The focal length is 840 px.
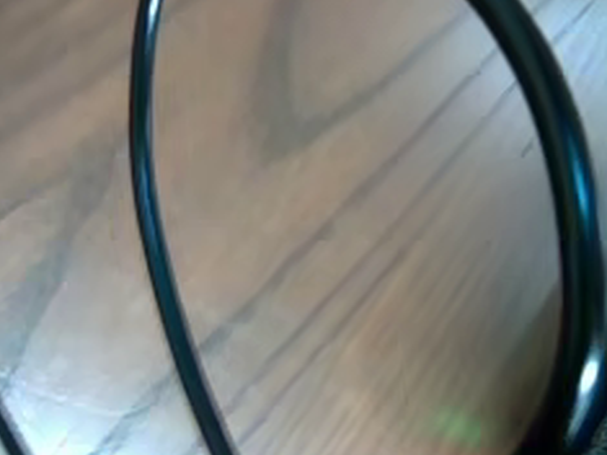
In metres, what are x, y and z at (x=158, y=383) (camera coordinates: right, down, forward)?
(-0.039, 0.042, 0.225)

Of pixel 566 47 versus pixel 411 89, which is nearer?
pixel 411 89

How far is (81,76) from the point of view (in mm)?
207

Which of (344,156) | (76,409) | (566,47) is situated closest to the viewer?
(76,409)

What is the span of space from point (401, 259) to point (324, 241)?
1.38 inches

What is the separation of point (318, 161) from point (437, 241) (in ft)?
0.20

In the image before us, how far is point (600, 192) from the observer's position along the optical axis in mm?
359

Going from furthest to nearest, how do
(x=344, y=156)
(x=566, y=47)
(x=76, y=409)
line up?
(x=566, y=47) → (x=344, y=156) → (x=76, y=409)

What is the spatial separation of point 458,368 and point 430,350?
0.057ft

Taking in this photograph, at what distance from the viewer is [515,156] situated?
321 millimetres

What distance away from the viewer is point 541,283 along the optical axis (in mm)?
335

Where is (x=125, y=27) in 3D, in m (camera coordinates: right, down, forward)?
(-0.047, -0.052, 0.214)

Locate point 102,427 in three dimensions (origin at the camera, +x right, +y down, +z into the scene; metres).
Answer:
(-0.052, 0.052, 0.214)

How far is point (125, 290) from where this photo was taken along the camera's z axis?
21.7 cm

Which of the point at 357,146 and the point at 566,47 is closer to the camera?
the point at 357,146

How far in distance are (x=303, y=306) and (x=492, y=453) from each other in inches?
4.34

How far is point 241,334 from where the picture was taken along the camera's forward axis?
24.2 centimetres

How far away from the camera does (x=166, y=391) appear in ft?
0.74

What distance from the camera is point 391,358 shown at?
28.2 cm

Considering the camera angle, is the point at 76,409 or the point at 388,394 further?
the point at 388,394

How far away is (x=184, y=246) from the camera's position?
8.99 inches

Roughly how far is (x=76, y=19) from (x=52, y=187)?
0.04m

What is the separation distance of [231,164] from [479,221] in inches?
4.38
